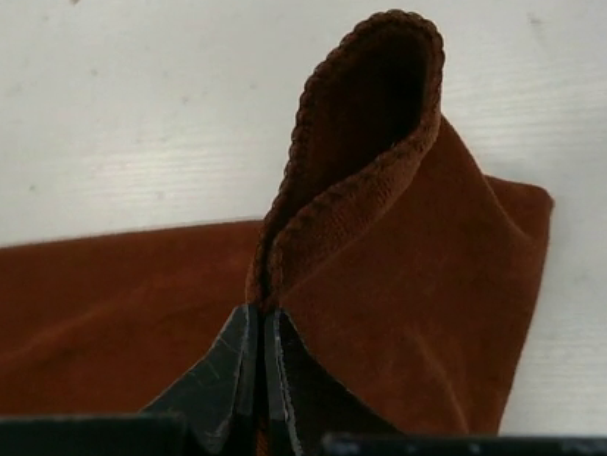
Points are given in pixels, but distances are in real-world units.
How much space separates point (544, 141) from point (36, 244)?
0.320 metres

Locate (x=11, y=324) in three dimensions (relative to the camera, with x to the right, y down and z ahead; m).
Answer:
(-0.203, 0.067, 0.386)

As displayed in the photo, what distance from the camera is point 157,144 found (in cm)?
35.8

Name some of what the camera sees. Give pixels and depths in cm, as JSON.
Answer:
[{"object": "rust towel", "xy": [66, 318], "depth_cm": 37.6}]

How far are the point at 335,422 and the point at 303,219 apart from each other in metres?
0.073

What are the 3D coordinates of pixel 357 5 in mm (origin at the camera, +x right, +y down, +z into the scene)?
(30, -123, 326)

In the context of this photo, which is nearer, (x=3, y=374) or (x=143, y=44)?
(x=143, y=44)

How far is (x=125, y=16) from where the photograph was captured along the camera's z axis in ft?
1.170

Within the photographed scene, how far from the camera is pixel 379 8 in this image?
323 millimetres

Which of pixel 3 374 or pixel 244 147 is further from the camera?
pixel 3 374

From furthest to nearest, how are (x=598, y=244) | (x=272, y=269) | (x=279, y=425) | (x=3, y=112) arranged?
(x=3, y=112) > (x=598, y=244) > (x=272, y=269) > (x=279, y=425)

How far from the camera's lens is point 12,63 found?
377mm

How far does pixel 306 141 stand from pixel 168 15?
9.23 inches

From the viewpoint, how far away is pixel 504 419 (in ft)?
1.064

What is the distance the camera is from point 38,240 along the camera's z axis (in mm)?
383

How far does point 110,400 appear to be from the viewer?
0.370 meters

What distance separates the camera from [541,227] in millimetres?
305

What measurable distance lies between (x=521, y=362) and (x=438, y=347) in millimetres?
66
